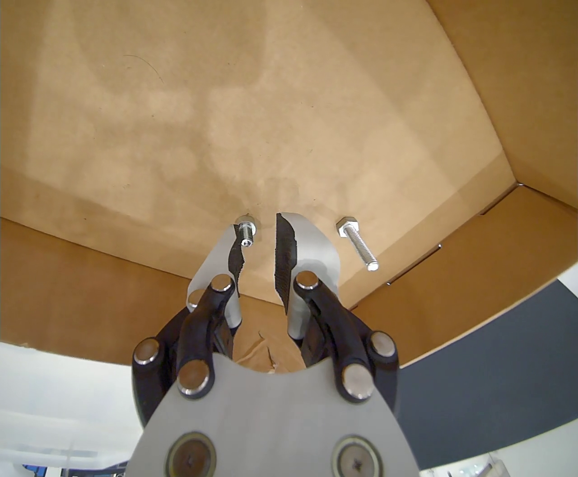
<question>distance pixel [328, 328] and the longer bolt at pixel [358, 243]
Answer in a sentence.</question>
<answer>Going straight from pixel [328, 328] to the longer bolt at pixel [358, 243] covers 7.6 cm.</answer>
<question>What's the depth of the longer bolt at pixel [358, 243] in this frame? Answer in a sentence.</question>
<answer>From the lens, the longer bolt at pixel [358, 243] is about 13.6 cm away.</answer>
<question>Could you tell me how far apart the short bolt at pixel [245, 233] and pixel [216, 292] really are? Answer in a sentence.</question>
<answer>The straight-line distance between the short bolt at pixel [245, 233] and pixel [216, 292] is 5.1 cm.</answer>
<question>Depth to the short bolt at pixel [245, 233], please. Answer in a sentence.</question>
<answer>The short bolt at pixel [245, 233] sits 12.9 cm from the camera.</answer>
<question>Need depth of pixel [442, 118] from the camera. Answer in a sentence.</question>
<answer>Looking through the camera, pixel [442, 118] is about 11.3 cm away.</answer>
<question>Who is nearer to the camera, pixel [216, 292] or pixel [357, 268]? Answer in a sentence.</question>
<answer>Comparing pixel [216, 292] and pixel [357, 268], the smaller distance from the camera belongs to pixel [216, 292].</answer>
